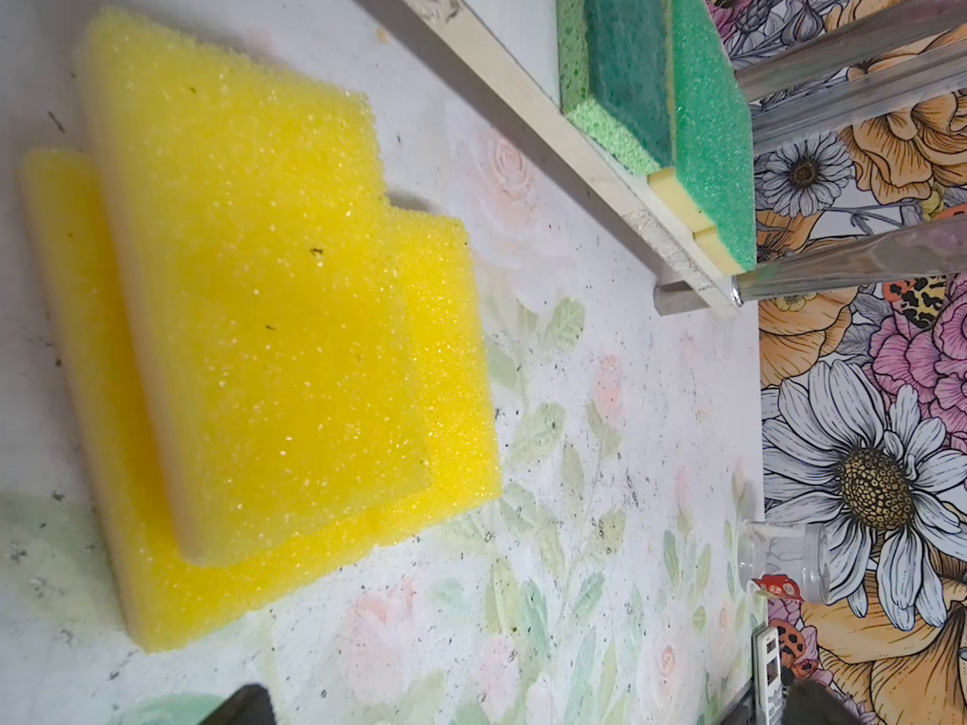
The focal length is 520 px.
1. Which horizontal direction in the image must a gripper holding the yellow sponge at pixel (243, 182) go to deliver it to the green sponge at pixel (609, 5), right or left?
Right.
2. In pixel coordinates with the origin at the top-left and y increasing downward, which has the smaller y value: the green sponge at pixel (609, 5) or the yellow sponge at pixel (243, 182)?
The green sponge.
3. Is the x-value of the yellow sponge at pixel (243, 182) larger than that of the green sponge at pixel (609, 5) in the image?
No.
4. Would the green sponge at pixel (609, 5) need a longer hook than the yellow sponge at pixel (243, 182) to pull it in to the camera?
Yes.
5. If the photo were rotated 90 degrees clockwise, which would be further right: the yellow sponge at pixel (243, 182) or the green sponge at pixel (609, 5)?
The green sponge.
